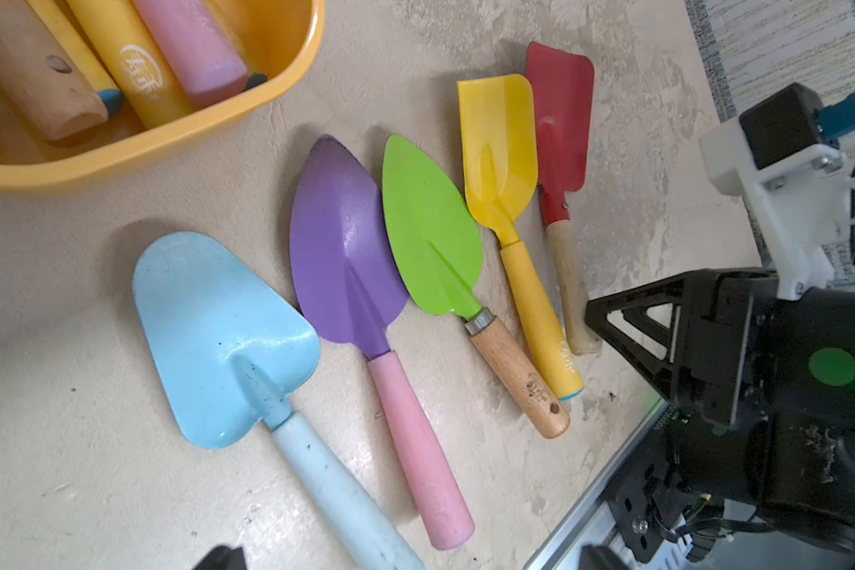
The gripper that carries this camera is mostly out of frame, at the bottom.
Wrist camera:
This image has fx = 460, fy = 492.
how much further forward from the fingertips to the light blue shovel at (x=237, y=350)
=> 12.0cm.
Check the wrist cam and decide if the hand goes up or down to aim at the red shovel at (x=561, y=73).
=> Go up to aim at the red shovel at (x=561, y=73).
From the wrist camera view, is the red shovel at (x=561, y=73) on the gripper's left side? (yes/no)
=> no
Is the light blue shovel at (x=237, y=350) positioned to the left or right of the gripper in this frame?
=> From what I can see, left.
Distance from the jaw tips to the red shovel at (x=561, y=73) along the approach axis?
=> Looks like 30.6cm.
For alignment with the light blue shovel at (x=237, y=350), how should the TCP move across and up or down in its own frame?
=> To center the light blue shovel at (x=237, y=350) on the tool axis, the gripper moves 8.1cm left and 2.4cm down.
